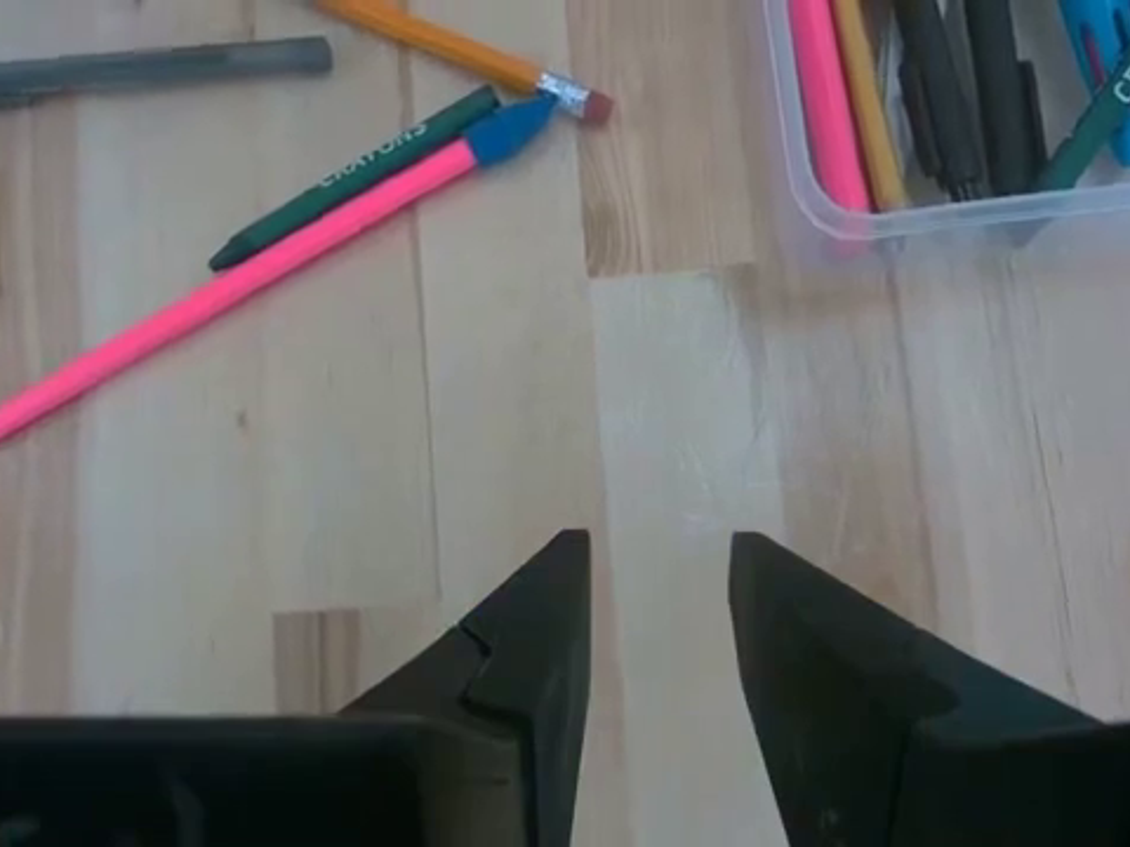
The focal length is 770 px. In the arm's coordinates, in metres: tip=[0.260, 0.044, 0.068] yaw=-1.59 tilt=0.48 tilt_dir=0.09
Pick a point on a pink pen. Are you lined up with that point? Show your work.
Pink pen: pixel (500, 137)
Spot straight below the gripper: (650, 543)
Gap right in the image ≈ -0.038 m
Gap up in the image ≈ 0.104 m
Image right, in the arm's axes = (cos(yaw), sin(yaw)) = (cos(-1.59), sin(-1.59)) = (-0.019, -1.000)
Image up, in the arm's axes = (-sin(yaw), cos(yaw)) = (1.000, -0.019)
Move = gap right * image right + gap up * image up = -0.038 * (-0.019, -1.000) + 0.104 * (1.000, -0.019) = (0.105, 0.036) m
Target = tip + move = (0.260, 0.044) + (0.105, 0.036) = (0.365, 0.080) m
Length of the move = sqrt(0.105^2 + 0.036^2) = 0.111 m
Lined up (within 0.02 m)? 0.111 >= 0.02, so no
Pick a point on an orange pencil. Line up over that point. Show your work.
Orange pencil: pixel (509, 74)
Spot straight below the gripper: (650, 543)
Gap right in the image ≈ -0.036 m
Gap up in the image ≈ 0.124 m
Image right, in the arm's axes = (cos(yaw), sin(yaw)) = (cos(-1.59), sin(-1.59)) = (-0.019, -1.000)
Image up, in the arm's axes = (-sin(yaw), cos(yaw)) = (1.000, -0.019)
Move = gap right * image right + gap up * image up = -0.036 * (-0.019, -1.000) + 0.124 * (1.000, -0.019) = (0.125, 0.034) m
Target = tip + move = (0.260, 0.044) + (0.125, 0.034) = (0.385, 0.078) m
Length of the move = sqrt(0.125^2 + 0.034^2) = 0.130 m
Lined up to begin with (within 0.02 m)? 0.130 >= 0.02, so no
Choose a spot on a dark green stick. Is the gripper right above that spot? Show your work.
Dark green stick: pixel (1107, 114)
Spot straight below the gripper: (650, 543)
Gap right in the image ≈ 0.110 m
Gap up in the image ≈ 0.102 m
Image right, in the arm's axes = (cos(yaw), sin(yaw)) = (cos(-1.59), sin(-1.59)) = (-0.019, -1.000)
Image up, in the arm's axes = (-sin(yaw), cos(yaw)) = (1.000, -0.019)
Move = gap right * image right + gap up * image up = 0.110 * (-0.019, -1.000) + 0.102 * (1.000, -0.019) = (0.100, -0.112) m
Target = tip + move = (0.260, 0.044) + (0.100, -0.112) = (0.360, -0.068) m
Length of the move = sqrt(0.100^2 + (-0.112)^2) = 0.150 m
Lined up (within 0.02 m)? 0.150 >= 0.02, so no
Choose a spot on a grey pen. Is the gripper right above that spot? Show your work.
Grey pen: pixel (3, 83)
Spot straight below the gripper: (650, 543)
Gap right in the image ≈ -0.180 m
Gap up in the image ≈ 0.128 m
Image right, in the arm's axes = (cos(yaw), sin(yaw)) = (cos(-1.59), sin(-1.59)) = (-0.019, -1.000)
Image up, in the arm's axes = (-sin(yaw), cos(yaw)) = (1.000, -0.019)
Move = gap right * image right + gap up * image up = -0.180 * (-0.019, -1.000) + 0.128 * (1.000, -0.019) = (0.131, 0.178) m
Target = tip + move = (0.260, 0.044) + (0.131, 0.178) = (0.391, 0.222) m
Length of the move = sqrt(0.131^2 + 0.178^2) = 0.221 m
Lined up (within 0.02 m)? 0.221 >= 0.02, so no
